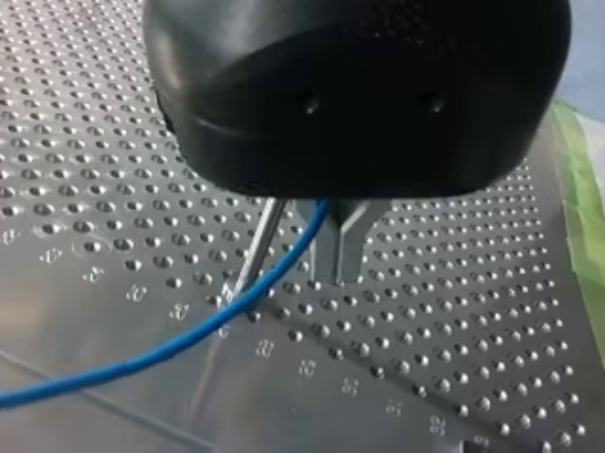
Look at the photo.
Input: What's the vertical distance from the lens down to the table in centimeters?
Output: 17.6 centimeters.
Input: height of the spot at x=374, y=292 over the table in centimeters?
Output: 0.0 centimeters.
